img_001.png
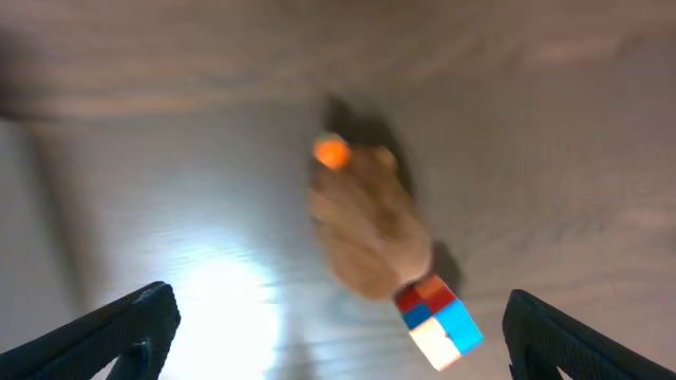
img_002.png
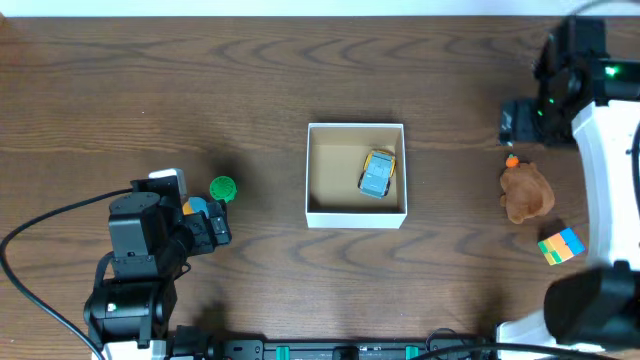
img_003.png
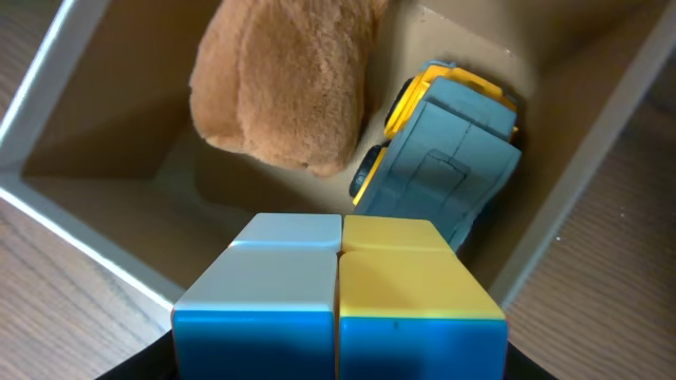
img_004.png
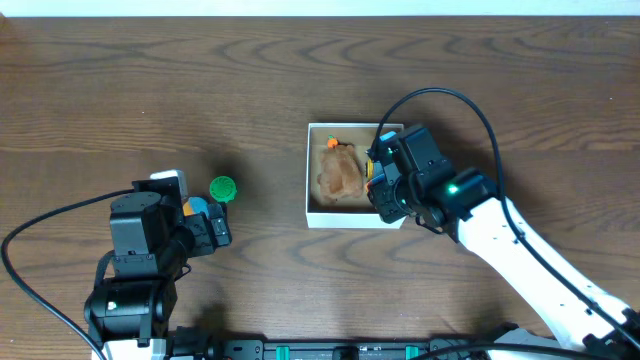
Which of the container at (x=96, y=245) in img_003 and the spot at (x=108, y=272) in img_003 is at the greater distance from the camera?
The spot at (x=108, y=272) in img_003.
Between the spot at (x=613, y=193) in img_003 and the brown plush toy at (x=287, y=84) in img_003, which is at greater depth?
The spot at (x=613, y=193) in img_003.
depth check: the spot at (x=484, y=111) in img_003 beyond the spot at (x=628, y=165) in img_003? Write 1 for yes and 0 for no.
0
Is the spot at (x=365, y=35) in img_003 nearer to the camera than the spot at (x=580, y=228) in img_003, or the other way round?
The spot at (x=365, y=35) in img_003.
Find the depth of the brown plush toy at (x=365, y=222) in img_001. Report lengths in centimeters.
23.0 centimeters.
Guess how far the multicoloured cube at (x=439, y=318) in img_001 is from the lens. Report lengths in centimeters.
28.2 centimeters.
